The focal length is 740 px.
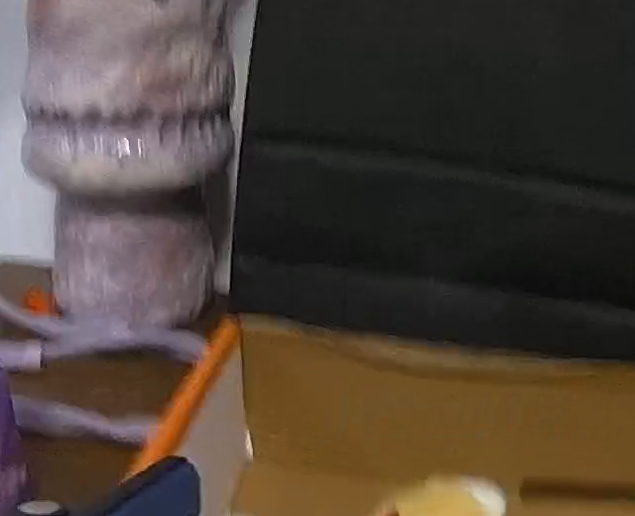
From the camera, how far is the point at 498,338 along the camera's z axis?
0.380 meters

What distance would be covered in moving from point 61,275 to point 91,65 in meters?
0.141

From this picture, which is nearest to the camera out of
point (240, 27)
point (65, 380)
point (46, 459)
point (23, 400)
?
point (46, 459)

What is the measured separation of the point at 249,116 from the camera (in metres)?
0.372

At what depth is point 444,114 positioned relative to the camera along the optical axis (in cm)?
35.7

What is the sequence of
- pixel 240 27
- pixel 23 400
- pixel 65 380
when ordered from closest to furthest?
pixel 23 400 → pixel 65 380 → pixel 240 27

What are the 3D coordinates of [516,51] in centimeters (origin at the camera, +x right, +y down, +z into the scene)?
(9.4, -10.1, 34.0)

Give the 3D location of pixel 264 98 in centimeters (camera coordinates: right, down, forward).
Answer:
(-2.8, -8.0, 36.9)

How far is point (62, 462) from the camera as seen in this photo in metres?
0.321

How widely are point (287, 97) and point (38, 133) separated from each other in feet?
0.487

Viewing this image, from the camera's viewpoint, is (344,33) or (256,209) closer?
(344,33)

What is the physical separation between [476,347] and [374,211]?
0.090m

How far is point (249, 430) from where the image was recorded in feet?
1.050

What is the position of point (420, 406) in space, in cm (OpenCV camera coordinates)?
(4.2, 6.2, 30.2)

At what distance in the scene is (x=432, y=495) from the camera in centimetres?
23.3

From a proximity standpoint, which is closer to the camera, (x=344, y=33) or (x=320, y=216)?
(x=344, y=33)

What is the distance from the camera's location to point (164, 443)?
0.739ft

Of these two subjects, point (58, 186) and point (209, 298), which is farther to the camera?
point (209, 298)

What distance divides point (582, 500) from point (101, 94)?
31.1 cm

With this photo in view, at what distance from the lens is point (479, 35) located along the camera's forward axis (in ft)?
1.123

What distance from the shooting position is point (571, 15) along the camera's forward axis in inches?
12.91

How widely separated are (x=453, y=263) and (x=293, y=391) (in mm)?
118

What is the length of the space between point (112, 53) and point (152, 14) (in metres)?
0.029
